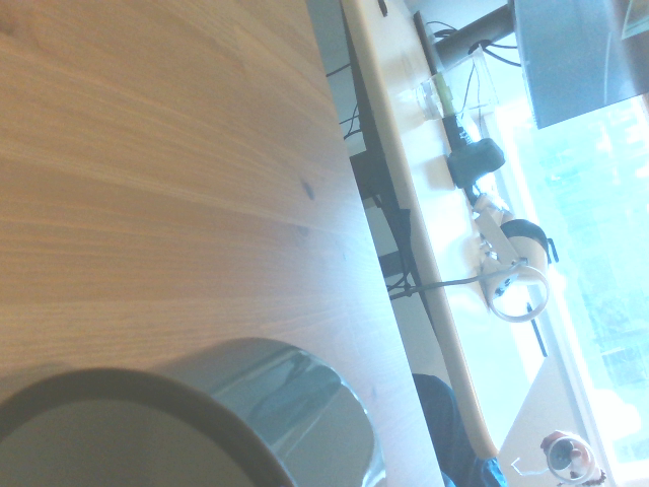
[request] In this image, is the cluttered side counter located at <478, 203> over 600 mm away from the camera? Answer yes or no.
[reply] yes
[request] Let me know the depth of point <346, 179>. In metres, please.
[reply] ~0.536 m
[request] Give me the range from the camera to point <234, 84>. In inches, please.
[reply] ~14.9 in
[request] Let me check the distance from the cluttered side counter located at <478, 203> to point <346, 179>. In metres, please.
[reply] ~0.680 m
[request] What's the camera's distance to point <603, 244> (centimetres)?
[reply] ~194.8 cm
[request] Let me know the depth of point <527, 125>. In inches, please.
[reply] ~79.9 in
